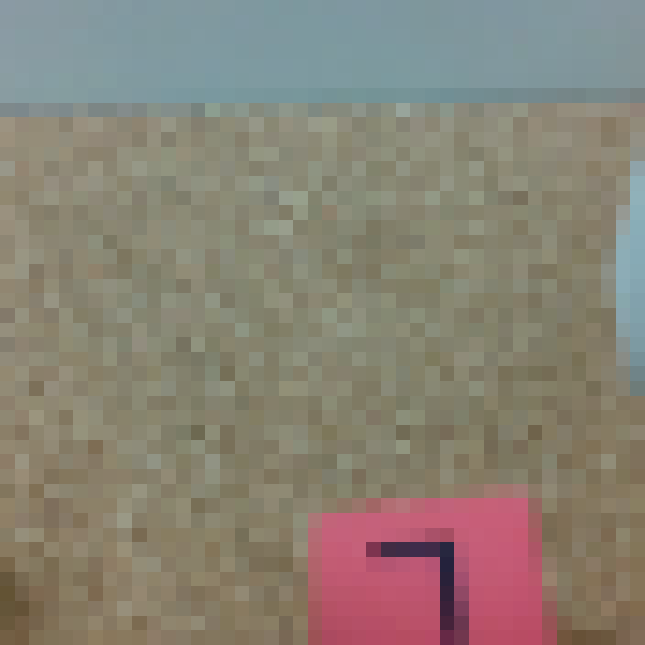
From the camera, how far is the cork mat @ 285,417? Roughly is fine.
30 cm

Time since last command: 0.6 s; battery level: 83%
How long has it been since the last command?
0.6 s

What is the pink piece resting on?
The pink piece is on a speckled tan surface that looks like cork.

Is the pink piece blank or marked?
Marked with dark lines

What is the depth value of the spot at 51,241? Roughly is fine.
35 cm

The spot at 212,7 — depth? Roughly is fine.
38 cm

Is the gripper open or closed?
Can't tell from this photo

